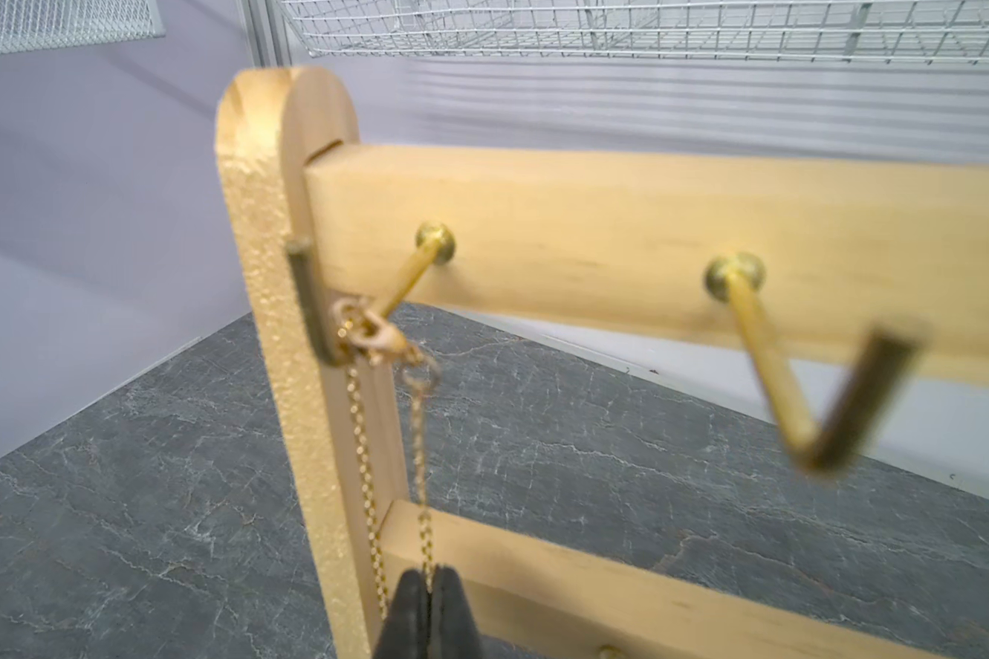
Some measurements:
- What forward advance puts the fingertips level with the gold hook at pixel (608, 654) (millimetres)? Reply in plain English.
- Close to 5 mm.
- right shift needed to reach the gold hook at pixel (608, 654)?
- yes
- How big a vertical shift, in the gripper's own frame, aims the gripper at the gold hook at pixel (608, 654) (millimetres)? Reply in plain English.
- A correction of 23 mm down.
